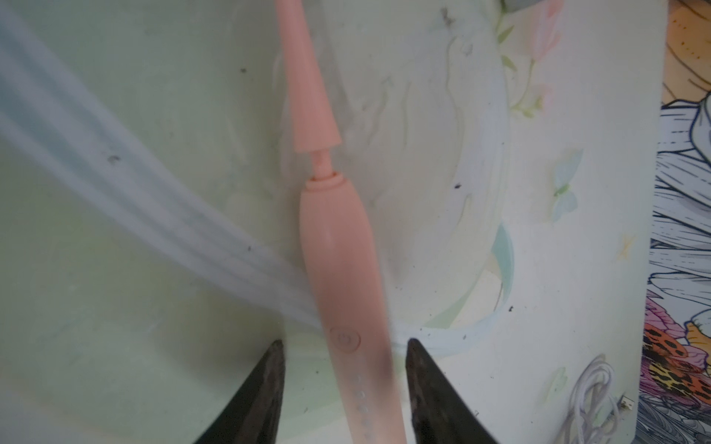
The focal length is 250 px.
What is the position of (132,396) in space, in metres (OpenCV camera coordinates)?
(-0.067, 0.053, 0.077)

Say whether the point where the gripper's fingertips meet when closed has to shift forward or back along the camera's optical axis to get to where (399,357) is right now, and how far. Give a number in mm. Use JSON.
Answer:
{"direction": "forward", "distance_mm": 33}

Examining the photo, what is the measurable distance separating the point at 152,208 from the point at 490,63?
0.137 metres

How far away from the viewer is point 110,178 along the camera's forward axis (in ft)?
0.205

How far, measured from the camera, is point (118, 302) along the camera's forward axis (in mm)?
70

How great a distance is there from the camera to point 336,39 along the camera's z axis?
79mm

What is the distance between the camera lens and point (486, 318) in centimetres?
15.7

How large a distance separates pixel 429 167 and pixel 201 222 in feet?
0.290

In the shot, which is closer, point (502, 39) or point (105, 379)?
point (105, 379)

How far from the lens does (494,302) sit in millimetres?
157

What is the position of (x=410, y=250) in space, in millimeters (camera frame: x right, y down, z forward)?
(28, 15, 115)

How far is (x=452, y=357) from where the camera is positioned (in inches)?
5.94

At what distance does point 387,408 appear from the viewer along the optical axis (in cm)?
9.8

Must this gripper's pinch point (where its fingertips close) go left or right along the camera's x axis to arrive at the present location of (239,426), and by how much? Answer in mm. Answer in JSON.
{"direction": "left", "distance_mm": 27}

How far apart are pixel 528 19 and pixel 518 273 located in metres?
0.131

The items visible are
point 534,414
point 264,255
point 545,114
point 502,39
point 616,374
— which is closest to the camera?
point 264,255

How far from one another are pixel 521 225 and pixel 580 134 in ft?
0.219

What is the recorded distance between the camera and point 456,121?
0.109 metres

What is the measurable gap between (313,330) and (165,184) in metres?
0.070

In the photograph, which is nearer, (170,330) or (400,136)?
(170,330)

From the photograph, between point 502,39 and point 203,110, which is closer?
point 203,110

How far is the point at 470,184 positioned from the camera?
4.81 inches

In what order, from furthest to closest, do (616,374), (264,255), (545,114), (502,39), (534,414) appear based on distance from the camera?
(616,374)
(534,414)
(545,114)
(502,39)
(264,255)

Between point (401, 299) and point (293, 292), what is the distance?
0.179ft

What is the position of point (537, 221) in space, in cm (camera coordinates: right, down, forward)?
(12.0, 0.4, 15.8)

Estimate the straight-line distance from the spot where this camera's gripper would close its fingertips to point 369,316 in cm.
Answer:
2.2

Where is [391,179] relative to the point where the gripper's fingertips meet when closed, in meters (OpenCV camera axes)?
(0.017, -0.064, 0.006)
